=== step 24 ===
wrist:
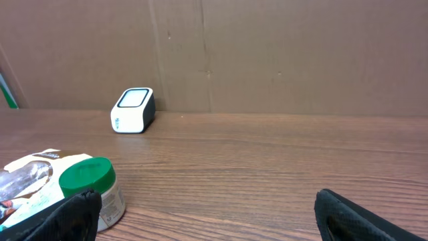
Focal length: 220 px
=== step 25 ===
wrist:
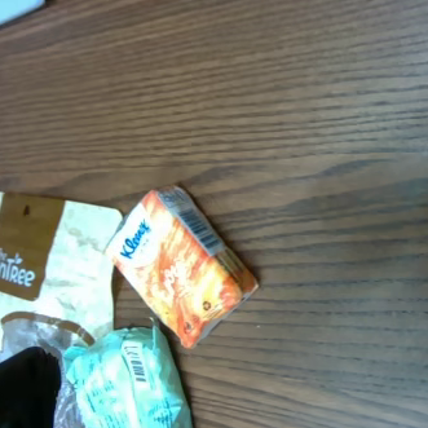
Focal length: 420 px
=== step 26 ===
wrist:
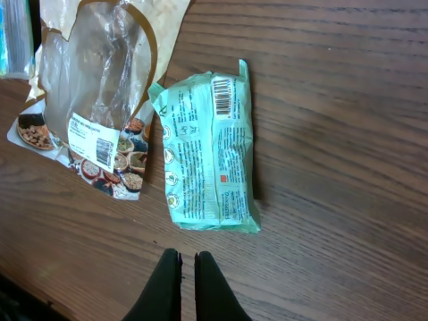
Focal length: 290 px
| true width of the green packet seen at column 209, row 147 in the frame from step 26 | 2.6 inches |
